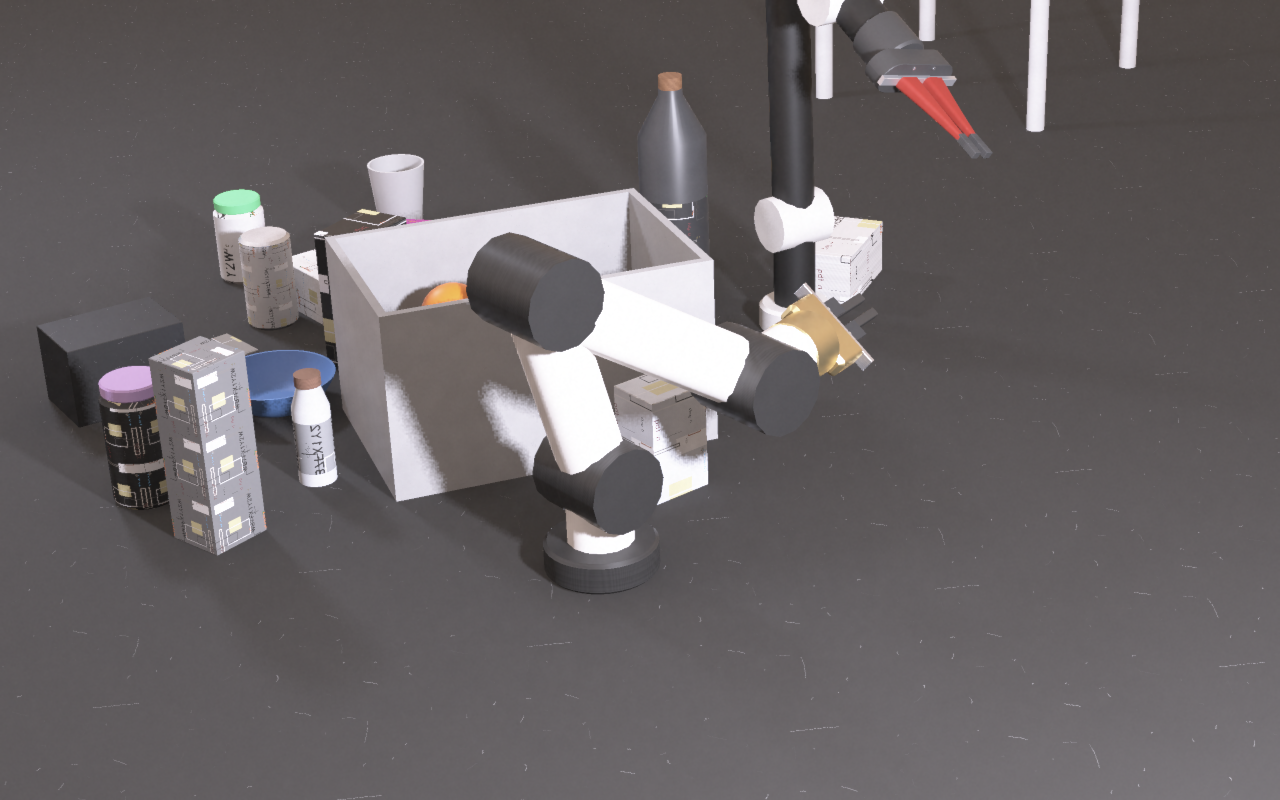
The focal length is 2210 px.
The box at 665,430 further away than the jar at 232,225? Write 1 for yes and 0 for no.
0
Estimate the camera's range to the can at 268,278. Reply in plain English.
Its depth is about 9.3 ft.
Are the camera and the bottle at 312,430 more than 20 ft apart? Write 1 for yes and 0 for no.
0
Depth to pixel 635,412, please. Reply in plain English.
About 7.8 ft.
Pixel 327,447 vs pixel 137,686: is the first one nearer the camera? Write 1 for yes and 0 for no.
0
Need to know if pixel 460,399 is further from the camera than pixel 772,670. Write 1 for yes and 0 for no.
1
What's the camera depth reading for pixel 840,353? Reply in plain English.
Roughly 7.6 ft from the viewpoint.
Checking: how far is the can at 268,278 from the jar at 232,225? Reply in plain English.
0.6 ft
